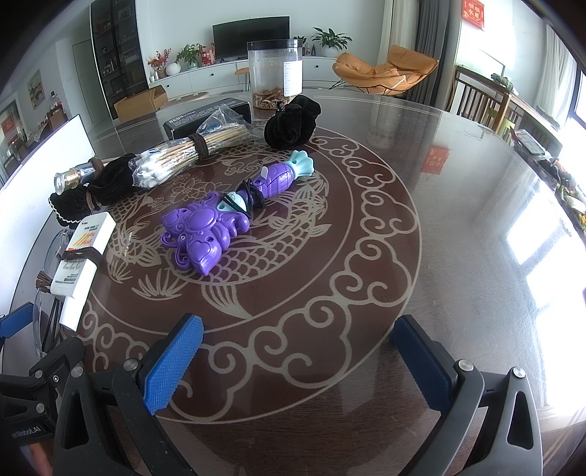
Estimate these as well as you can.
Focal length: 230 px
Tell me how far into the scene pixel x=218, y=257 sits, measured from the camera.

Roughly 0.127 m from the viewpoint.

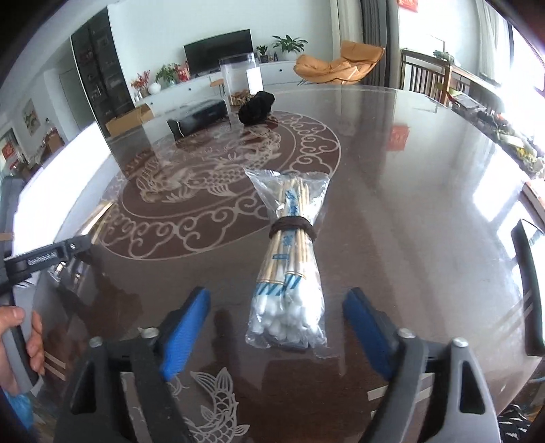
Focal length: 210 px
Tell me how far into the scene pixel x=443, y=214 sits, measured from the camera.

Roughly 0.151 m from the viewpoint.

